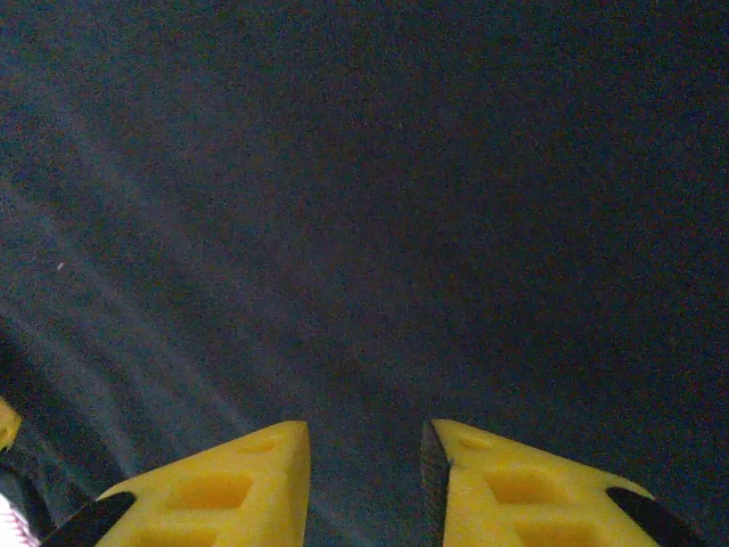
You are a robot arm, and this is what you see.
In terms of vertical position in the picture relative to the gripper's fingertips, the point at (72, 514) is further down.
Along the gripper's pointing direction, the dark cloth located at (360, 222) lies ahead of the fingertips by 4.0 centimeters.
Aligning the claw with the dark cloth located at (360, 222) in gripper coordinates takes 0.1 centimeters left and 3.4 centimeters up.
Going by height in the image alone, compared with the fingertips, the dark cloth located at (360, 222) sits higher.
